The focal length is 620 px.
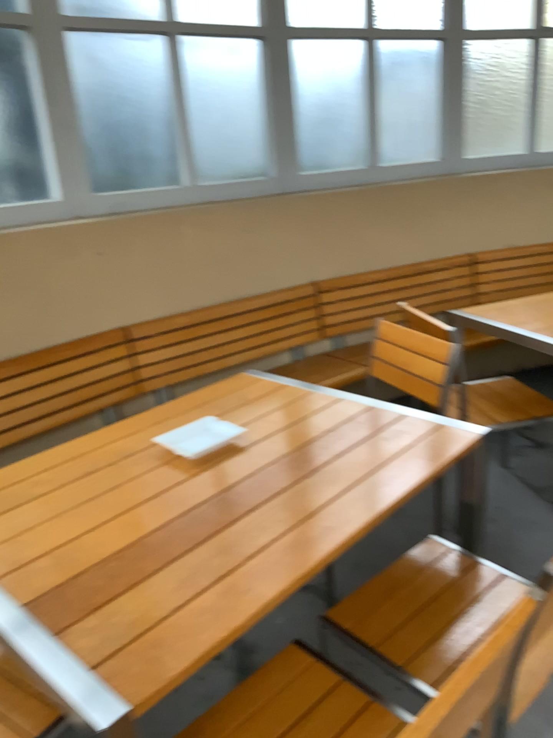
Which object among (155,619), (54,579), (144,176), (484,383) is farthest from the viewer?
(144,176)

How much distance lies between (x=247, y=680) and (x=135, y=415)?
0.89m

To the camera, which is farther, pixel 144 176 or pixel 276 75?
pixel 276 75

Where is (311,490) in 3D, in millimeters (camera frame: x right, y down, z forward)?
(81, 292, 1398)

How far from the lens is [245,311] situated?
3068mm

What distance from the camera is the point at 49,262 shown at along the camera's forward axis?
2457 millimetres

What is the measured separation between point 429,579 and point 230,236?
2.00 m

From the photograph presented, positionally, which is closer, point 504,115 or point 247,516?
point 247,516

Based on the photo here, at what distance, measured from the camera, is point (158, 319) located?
2.82 meters

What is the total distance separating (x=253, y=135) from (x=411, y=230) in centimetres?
109

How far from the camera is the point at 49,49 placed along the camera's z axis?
246 centimetres

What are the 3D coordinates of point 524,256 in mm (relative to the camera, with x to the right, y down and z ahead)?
(1566, -656, 3885)

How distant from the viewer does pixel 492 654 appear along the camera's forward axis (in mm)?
801

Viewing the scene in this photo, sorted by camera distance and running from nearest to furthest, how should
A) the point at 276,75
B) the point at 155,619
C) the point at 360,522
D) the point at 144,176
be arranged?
the point at 155,619
the point at 360,522
the point at 144,176
the point at 276,75

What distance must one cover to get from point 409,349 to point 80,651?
1.50 meters

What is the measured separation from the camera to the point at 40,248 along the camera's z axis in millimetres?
2422

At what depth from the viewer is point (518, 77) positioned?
3719mm

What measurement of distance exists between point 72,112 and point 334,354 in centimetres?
169

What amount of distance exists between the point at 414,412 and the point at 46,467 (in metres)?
1.02

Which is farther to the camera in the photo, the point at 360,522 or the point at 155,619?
the point at 360,522

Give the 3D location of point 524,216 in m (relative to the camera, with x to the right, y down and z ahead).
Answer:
(1.56, -0.91, 3.87)

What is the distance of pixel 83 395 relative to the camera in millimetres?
2557

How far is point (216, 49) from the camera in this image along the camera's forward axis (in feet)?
9.68
